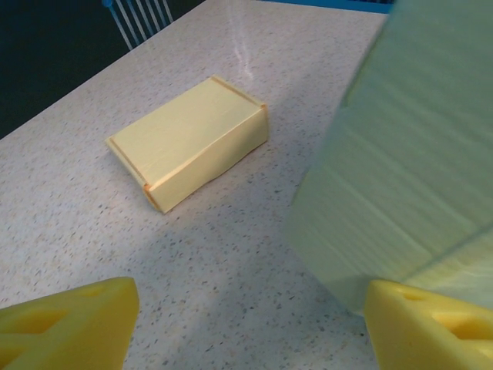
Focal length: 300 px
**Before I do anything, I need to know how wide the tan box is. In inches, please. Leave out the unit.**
5.9

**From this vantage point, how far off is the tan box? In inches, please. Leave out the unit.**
12.1

